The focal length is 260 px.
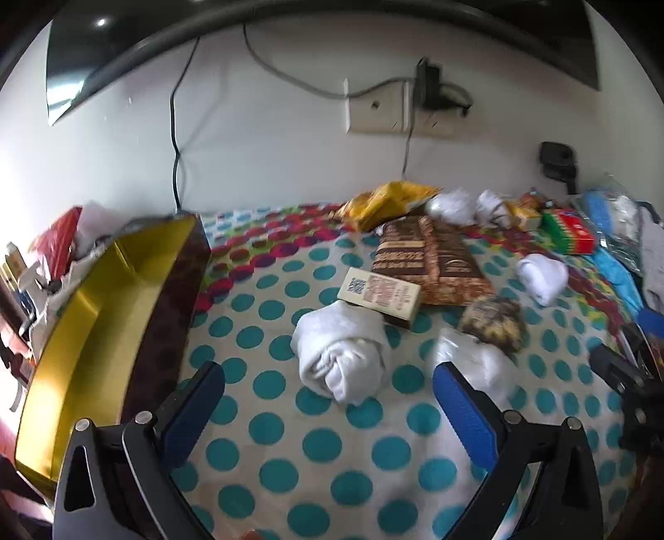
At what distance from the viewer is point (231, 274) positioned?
275 mm

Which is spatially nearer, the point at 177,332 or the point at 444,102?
the point at 177,332

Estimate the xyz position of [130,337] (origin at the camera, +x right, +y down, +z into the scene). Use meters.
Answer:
(-0.210, 0.055, 0.207)

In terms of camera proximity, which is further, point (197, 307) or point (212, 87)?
point (212, 87)

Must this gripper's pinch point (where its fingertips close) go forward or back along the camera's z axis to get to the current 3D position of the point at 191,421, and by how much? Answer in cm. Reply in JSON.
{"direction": "back", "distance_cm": 6.0}

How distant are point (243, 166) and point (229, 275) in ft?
0.663

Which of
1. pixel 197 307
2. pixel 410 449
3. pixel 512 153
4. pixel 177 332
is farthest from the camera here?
pixel 512 153

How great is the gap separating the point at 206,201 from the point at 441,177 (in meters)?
0.409

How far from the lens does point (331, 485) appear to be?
0.118 metres

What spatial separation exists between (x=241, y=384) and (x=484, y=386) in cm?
16.8

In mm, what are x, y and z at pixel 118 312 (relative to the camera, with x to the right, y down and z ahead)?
(-259, 33, 235)

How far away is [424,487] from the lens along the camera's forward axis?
0.359ft

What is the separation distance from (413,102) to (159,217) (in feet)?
1.569

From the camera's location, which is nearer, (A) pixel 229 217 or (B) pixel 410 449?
(B) pixel 410 449

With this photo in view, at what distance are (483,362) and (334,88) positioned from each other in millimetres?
372

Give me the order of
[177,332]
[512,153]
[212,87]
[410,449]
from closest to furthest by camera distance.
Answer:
[410,449]
[177,332]
[212,87]
[512,153]

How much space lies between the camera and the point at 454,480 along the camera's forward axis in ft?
0.356

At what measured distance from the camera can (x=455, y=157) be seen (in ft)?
1.128

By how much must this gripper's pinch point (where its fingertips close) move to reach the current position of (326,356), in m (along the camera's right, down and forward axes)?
(-0.001, 0.004, 0.009)

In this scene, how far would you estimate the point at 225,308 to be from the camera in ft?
0.769

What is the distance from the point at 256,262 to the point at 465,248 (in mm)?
230

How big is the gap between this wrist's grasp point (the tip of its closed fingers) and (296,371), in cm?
6.3

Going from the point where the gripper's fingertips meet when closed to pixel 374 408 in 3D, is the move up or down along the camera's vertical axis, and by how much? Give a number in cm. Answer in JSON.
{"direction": "down", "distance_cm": 4.8}

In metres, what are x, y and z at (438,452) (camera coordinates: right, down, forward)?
(0.070, 0.106, 0.126)

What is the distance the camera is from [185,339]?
205 mm

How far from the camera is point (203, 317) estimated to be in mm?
227

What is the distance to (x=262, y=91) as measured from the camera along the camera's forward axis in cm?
28.3
